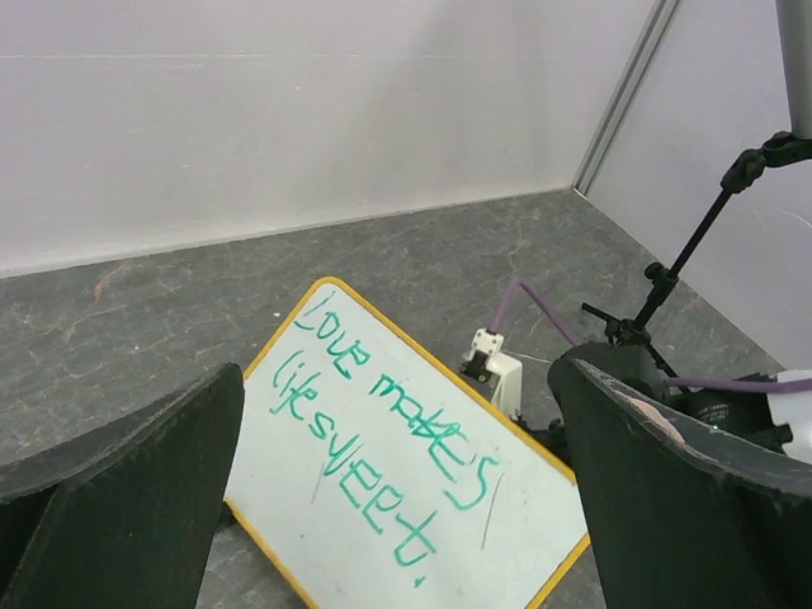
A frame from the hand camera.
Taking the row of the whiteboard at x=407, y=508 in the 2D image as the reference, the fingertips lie above it.
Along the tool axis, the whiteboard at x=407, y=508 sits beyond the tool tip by 0.066 meters.
